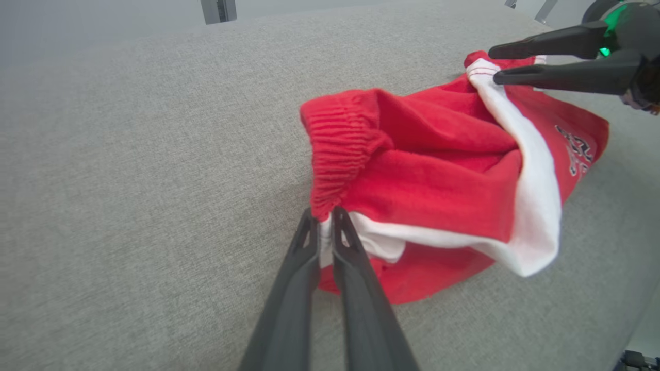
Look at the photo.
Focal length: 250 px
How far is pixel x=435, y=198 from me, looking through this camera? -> Roughly 10.4 centimeters from the viewpoint.
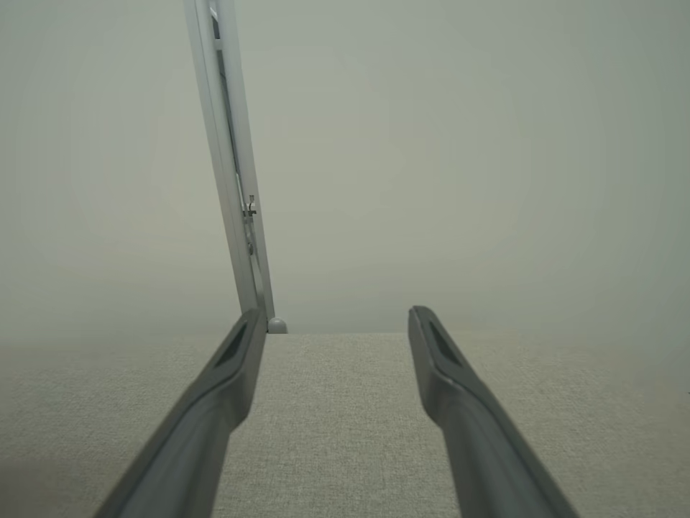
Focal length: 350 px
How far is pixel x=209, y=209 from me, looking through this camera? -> Roughly 67.4 centimeters from the viewpoint.
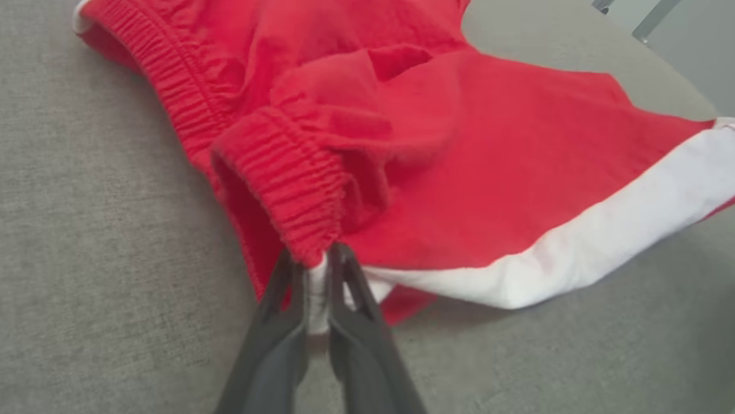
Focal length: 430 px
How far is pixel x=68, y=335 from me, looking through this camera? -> Roughly 12.0 centimeters from the viewpoint.
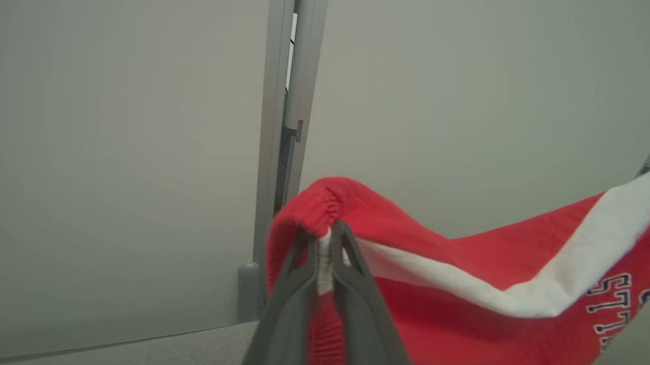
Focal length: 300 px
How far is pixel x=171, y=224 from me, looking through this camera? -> Roughly 45.7 centimeters from the viewpoint.
